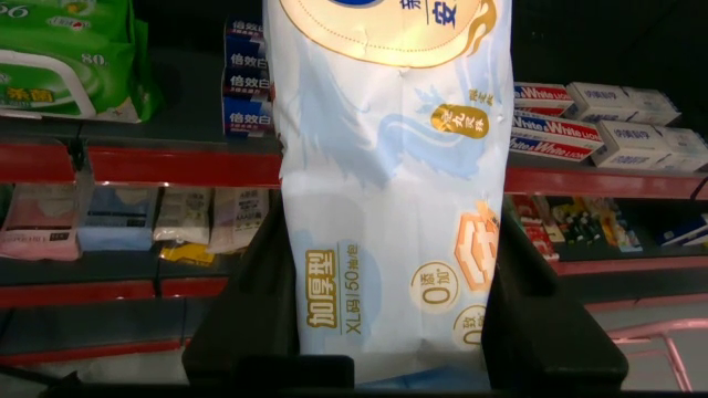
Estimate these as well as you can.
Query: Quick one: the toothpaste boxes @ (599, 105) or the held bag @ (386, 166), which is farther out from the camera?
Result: Comparing the toothpaste boxes @ (599, 105) and the held bag @ (386, 166), the more distant object is the toothpaste boxes.
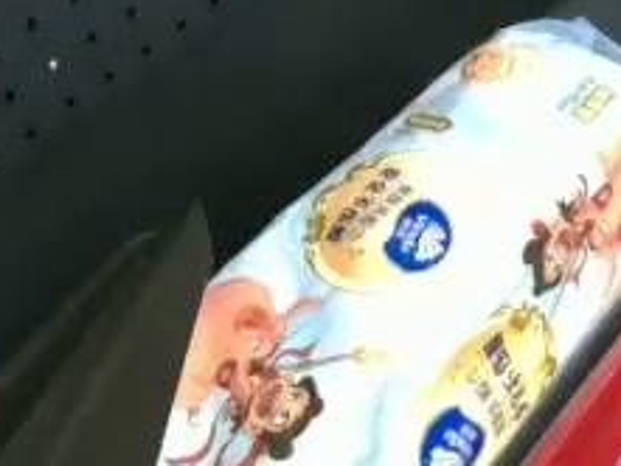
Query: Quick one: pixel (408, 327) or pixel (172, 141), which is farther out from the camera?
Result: Comparing pixel (408, 327) and pixel (172, 141), the more distant object is pixel (172, 141).
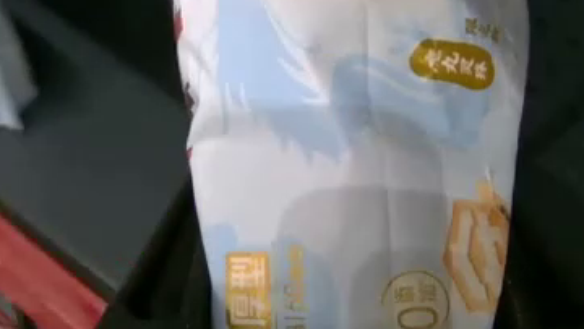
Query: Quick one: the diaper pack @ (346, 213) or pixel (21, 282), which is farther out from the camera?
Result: Comparing the diaper pack @ (346, 213) and pixel (21, 282), the more distant object is pixel (21, 282).
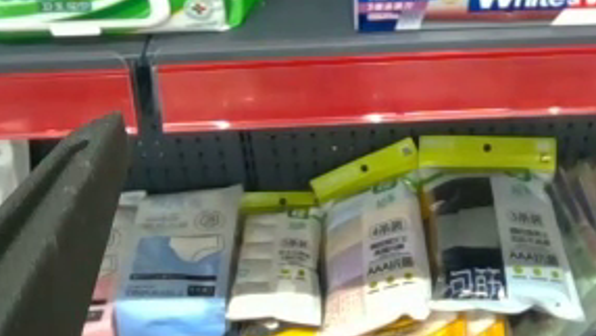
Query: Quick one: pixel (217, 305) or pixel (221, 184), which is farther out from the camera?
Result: Comparing pixel (217, 305) and pixel (221, 184), the more distant object is pixel (221, 184).
